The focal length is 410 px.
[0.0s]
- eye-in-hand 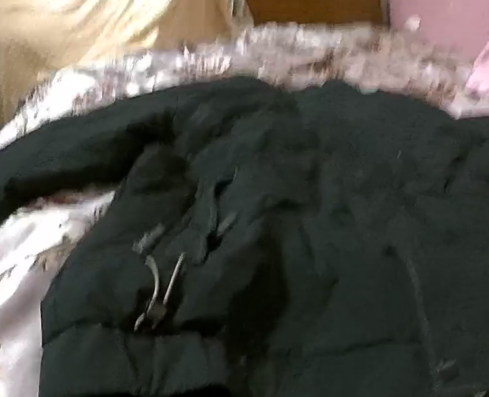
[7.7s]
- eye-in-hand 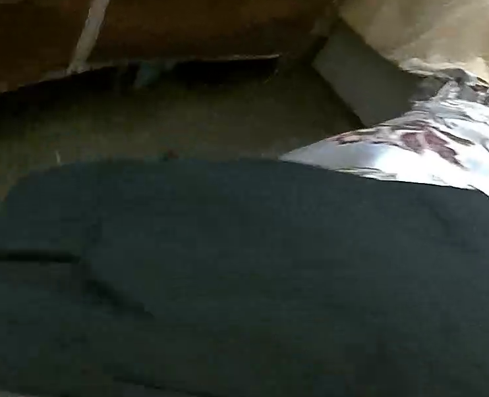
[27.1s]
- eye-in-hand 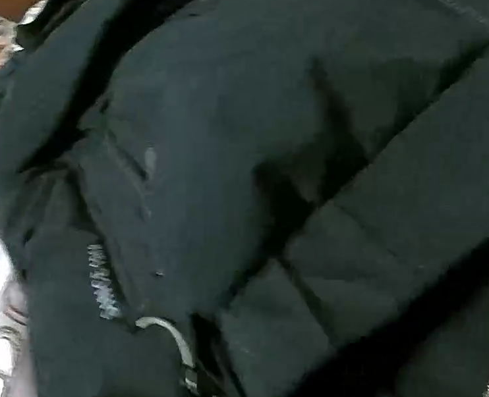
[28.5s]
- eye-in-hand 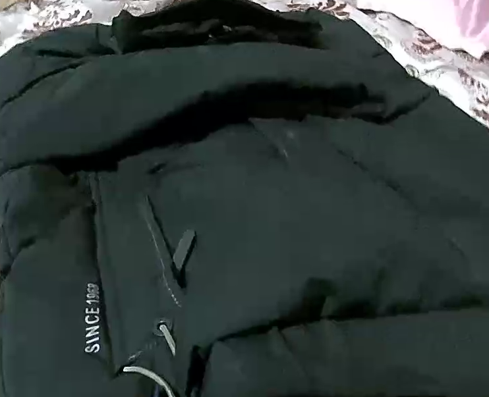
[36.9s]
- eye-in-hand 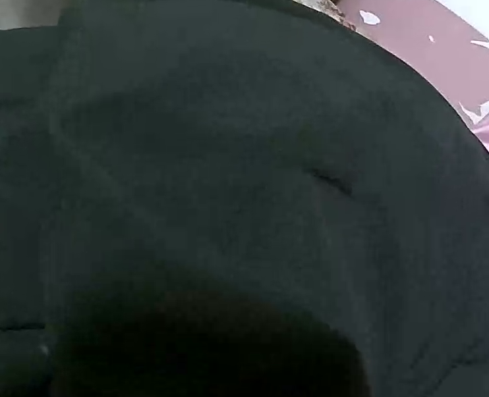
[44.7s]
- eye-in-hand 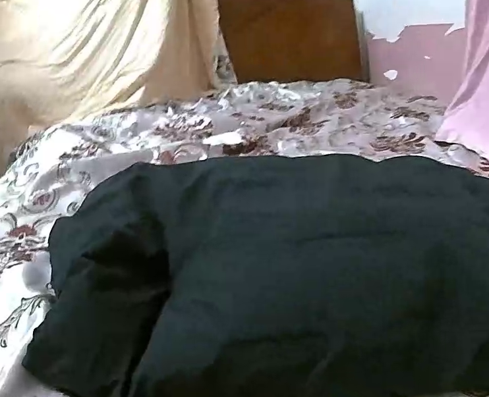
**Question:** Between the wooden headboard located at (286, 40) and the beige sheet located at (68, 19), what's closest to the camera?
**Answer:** beige sheet

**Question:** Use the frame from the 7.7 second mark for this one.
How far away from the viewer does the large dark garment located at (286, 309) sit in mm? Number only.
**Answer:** 139

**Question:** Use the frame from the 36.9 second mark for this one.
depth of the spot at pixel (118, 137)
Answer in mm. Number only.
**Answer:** 96

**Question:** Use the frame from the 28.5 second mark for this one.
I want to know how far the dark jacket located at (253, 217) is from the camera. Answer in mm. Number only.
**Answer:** 232

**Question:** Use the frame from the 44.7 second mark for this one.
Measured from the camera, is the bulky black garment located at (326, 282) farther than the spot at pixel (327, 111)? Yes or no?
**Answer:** no

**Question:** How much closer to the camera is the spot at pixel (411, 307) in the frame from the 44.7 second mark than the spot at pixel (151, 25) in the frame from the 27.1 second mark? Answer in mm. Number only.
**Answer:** 87

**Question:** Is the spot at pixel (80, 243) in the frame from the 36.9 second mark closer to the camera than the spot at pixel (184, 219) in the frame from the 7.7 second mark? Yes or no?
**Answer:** yes

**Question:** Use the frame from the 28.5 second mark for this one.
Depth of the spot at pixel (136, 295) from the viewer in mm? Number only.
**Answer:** 195

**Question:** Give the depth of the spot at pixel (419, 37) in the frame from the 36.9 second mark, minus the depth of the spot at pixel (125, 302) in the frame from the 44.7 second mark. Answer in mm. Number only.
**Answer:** 1117

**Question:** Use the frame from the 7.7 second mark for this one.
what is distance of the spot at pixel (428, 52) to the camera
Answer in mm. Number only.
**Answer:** 973

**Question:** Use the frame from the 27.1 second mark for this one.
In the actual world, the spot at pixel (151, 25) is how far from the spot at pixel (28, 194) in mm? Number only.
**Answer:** 168

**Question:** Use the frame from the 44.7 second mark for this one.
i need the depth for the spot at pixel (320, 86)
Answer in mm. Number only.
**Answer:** 1883

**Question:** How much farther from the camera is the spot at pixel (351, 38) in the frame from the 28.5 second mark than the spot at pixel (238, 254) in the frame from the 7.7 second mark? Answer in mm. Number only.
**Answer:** 385

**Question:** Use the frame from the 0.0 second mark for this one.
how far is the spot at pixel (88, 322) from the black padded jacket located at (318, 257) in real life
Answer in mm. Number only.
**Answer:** 149

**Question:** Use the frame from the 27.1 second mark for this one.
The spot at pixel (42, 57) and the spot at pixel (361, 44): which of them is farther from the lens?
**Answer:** spot at pixel (42, 57)

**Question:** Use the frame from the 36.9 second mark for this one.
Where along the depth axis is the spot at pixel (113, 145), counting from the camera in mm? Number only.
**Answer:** 94

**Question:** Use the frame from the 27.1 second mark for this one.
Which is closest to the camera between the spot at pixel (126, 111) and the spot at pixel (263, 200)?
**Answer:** spot at pixel (263, 200)

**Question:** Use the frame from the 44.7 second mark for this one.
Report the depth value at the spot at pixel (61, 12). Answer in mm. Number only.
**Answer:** 1367

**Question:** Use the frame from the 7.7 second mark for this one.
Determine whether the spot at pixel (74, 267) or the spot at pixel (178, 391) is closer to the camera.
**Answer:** spot at pixel (178, 391)

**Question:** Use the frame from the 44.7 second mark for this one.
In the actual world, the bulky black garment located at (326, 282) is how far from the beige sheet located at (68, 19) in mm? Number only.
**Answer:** 1542

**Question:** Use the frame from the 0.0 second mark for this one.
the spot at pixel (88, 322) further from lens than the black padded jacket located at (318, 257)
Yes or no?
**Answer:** no

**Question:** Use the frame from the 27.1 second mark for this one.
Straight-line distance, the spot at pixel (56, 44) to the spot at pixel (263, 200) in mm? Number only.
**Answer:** 301

